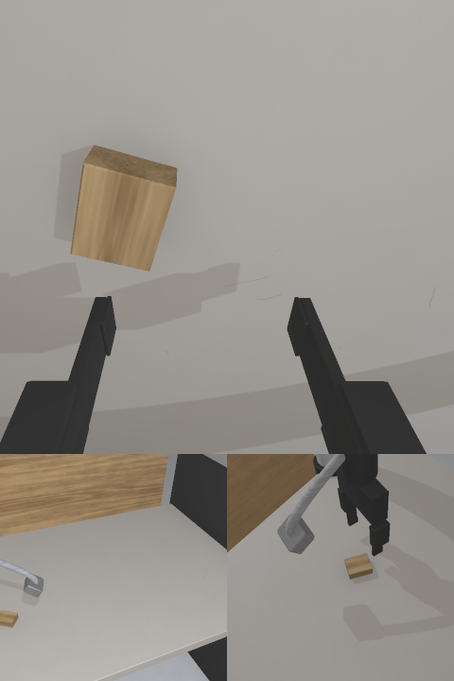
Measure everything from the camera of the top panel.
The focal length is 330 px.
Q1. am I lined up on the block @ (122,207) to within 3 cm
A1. No.

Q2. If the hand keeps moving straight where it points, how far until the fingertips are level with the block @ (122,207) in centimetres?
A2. About 1.3 cm, forward only.

